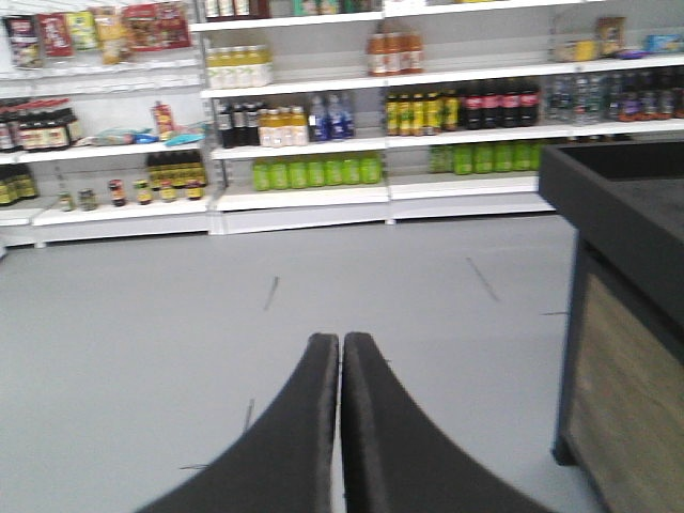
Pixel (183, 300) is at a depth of 2120 mm.
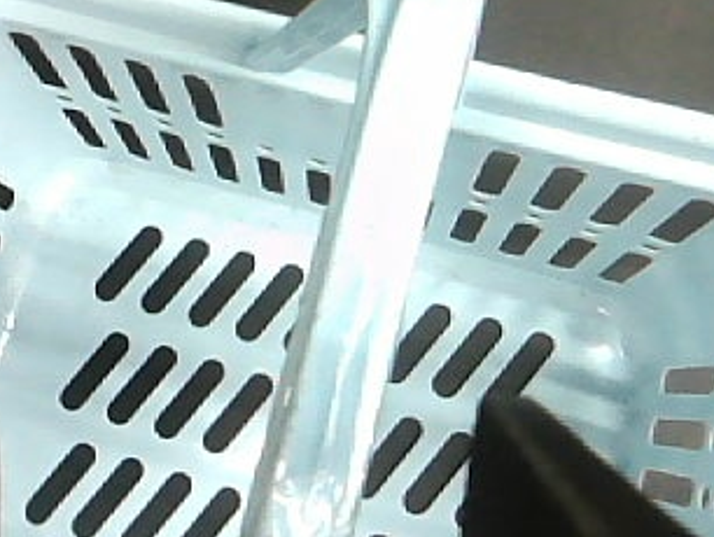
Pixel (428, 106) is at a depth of 167 mm.
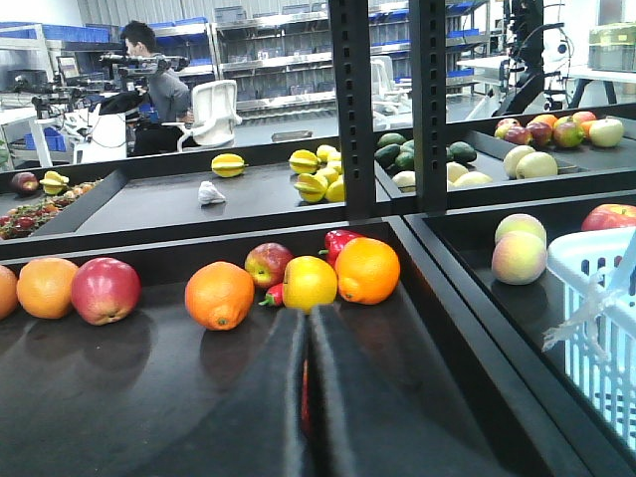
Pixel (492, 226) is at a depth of 842 mm.
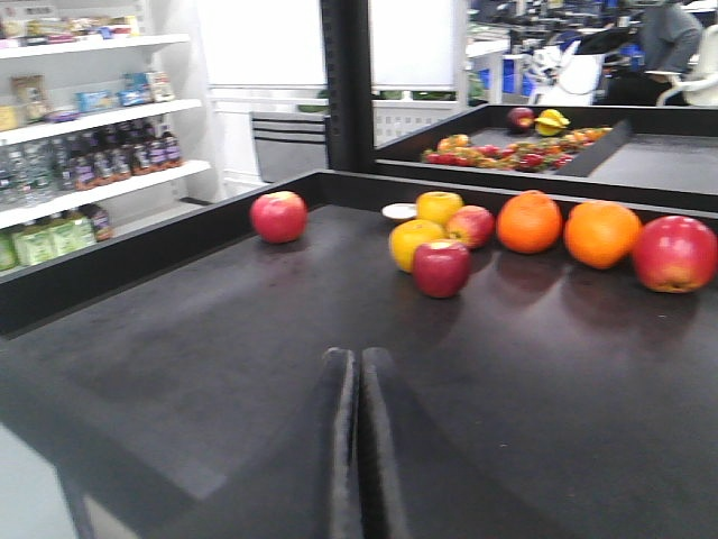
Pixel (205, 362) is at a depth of 643 mm.
